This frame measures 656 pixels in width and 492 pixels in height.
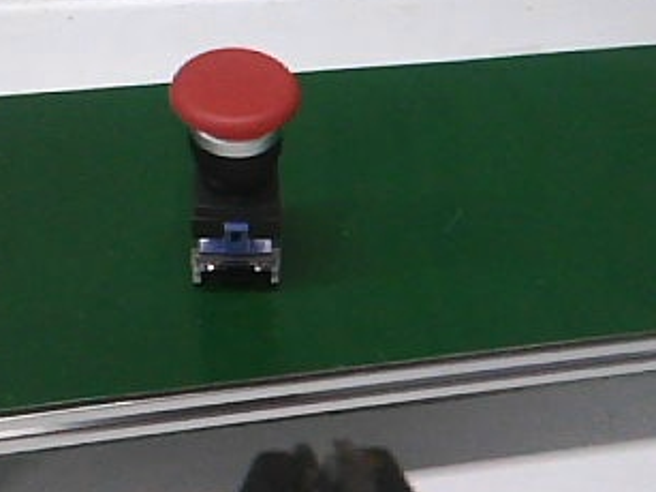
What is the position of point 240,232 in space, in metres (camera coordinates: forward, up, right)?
(0.330, 0.004, -0.028)

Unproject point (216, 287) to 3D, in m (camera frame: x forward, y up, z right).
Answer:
(0.354, -0.014, -0.038)

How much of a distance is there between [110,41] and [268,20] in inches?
3.32

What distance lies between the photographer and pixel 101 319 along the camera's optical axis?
1.121ft

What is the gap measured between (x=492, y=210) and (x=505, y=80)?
0.249 feet

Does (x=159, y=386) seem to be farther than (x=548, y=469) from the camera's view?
No

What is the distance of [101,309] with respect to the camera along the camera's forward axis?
13.56 inches

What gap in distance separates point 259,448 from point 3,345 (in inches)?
4.27

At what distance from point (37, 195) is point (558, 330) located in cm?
18.9

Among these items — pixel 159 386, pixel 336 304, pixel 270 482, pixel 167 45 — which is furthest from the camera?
pixel 167 45

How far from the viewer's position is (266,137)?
0.303m

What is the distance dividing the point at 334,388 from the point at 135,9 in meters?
0.304

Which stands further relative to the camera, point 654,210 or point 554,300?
point 654,210

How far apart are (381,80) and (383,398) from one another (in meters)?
0.146

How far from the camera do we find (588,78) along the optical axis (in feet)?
1.445

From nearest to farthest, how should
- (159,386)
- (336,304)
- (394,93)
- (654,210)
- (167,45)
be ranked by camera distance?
(159,386) < (336,304) < (654,210) < (394,93) < (167,45)

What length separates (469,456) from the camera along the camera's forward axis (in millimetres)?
398

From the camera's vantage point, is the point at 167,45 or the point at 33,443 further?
the point at 167,45

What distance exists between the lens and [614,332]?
352 mm

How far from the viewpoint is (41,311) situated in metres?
0.343

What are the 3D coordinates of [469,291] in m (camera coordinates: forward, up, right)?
(0.359, -0.016, 0.048)

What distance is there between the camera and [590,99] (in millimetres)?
432

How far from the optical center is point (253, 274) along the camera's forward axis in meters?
0.347
